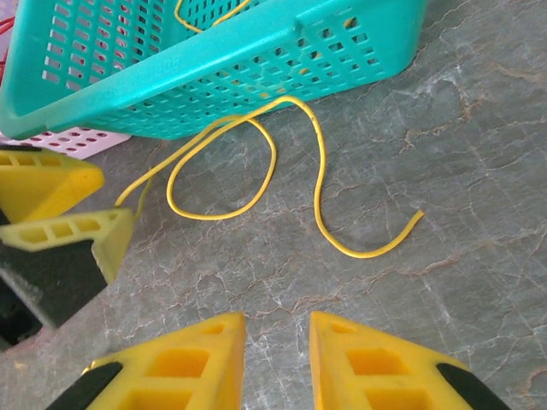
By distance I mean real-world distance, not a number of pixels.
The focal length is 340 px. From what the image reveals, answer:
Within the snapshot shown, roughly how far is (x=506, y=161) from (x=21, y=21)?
11.55 inches

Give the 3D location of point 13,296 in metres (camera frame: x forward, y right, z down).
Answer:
(0.149, -0.119, 0.043)

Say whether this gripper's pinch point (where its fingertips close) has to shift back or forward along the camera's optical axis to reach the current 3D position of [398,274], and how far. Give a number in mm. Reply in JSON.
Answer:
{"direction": "forward", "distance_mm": 77}

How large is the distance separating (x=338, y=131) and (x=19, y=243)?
172 mm

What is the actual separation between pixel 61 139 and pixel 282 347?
0.252 metres

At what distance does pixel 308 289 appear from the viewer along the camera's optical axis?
0.628 feet

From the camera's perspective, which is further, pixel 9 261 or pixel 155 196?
pixel 155 196

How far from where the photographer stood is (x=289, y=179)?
21.4cm

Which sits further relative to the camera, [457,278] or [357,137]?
[357,137]

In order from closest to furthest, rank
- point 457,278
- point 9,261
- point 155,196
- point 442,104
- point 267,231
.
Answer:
1. point 9,261
2. point 457,278
3. point 442,104
4. point 267,231
5. point 155,196

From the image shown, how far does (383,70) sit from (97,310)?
11.04 inches

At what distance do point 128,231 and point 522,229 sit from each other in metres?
0.201

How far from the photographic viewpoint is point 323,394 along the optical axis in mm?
72

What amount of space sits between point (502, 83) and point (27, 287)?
24.4 cm

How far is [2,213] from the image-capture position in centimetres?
18.7

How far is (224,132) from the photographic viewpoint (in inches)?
9.83

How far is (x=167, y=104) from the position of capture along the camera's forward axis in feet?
0.602

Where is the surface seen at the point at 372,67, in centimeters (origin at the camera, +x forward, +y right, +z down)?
(17.0, 4.9, -6.9)

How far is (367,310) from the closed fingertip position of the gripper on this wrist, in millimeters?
95

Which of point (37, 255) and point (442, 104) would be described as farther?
point (442, 104)

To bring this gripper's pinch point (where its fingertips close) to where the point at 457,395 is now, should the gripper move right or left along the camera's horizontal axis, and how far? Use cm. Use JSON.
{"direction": "right", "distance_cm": 2.9}

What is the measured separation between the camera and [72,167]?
0.202 m

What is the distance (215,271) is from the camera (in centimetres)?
22.6

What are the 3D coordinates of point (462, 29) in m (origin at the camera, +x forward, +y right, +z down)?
(0.181, 0.102, -0.094)

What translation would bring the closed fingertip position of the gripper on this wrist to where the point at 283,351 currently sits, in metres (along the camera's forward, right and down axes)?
(0.097, 0.003, 0.050)

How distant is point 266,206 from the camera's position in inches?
8.57

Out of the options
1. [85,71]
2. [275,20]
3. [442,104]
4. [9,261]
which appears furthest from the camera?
[85,71]
